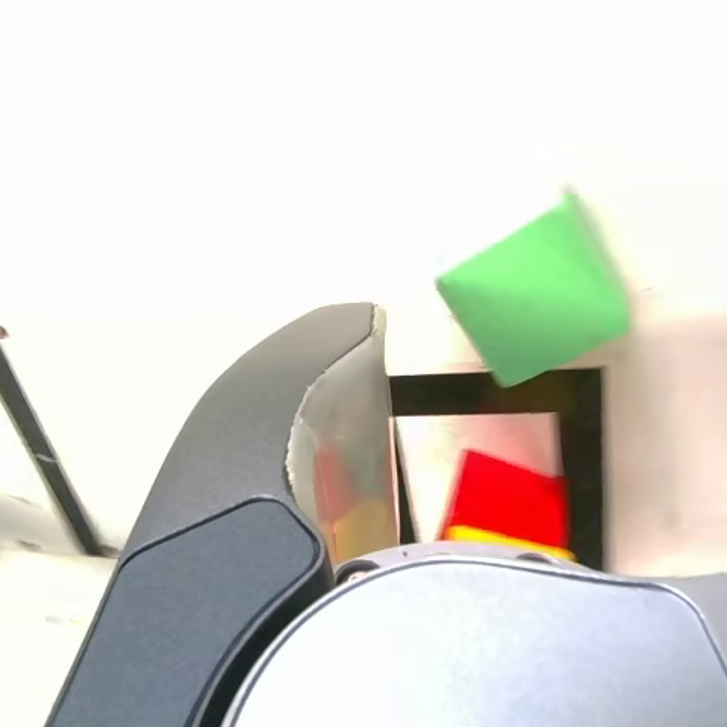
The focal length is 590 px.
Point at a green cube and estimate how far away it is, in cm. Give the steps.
Location: (541, 296)
Opposite edges: (473, 342), (606, 256)
Size in the image = √((606 - 473)² + (342 - 256)²) = 158 px
True size ≈ 4.3 cm
Distance = focal length × true size / size in the image = 590 × 4.3 / 158 = 16.1 cm
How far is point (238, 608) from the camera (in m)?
0.062
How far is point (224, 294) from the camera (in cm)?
23.5
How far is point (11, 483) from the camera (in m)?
0.328
